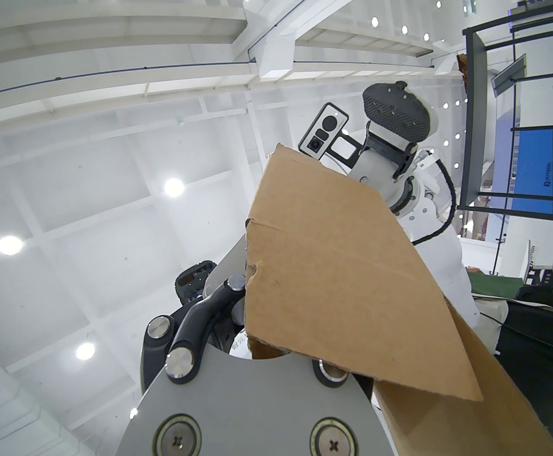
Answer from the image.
Which is more close to camera, the carton near [337, 277] or the surface at [127, 272]? Return JSON.
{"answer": "carton near [337, 277]"}
How far does the camera sit from the surface at [141, 106]? Report lengths in m. Return JSON.
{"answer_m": 3.19}
If I'm looking through this camera, how far away is the surface at [90, 125]? Report lengths in m. Return JSON.
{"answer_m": 2.99}
how far is the surface at [141, 106] from the carton near [337, 277] in real life
Report lengths in m. Return JSON.
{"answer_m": 4.08}
